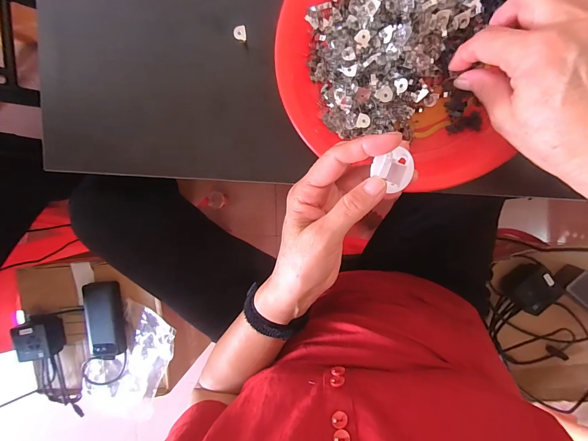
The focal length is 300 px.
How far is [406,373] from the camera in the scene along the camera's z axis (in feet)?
0.874

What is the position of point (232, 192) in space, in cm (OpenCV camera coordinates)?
(-20.7, -9.5, 101.8)

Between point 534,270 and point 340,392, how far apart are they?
0.562 metres

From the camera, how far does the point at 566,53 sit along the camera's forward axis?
16.8cm

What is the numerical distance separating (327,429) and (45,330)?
656 millimetres

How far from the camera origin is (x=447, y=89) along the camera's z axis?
0.264 metres

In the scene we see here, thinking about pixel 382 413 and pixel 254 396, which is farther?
pixel 254 396

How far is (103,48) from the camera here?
0.992 ft

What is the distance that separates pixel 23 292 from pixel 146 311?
28.0cm

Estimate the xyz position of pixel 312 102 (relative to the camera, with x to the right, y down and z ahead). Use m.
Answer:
(0.017, -0.107, 0.275)

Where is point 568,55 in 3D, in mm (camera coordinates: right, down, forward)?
(153, -92, 168)

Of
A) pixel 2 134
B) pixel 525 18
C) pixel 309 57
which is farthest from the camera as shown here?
pixel 2 134

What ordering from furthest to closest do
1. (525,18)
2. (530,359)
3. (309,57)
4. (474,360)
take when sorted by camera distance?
(530,359) → (474,360) → (309,57) → (525,18)

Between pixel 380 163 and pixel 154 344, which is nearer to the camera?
pixel 380 163

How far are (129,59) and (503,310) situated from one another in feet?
2.517

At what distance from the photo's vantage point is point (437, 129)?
27.5 centimetres

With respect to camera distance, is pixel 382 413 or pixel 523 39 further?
pixel 382 413

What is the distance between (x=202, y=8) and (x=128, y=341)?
62.8 centimetres

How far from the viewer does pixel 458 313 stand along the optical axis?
38.5 centimetres

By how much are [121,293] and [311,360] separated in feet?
1.644

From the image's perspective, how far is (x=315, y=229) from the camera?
0.216m

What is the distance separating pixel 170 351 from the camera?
1.958 ft

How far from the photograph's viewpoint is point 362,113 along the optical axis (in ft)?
0.870
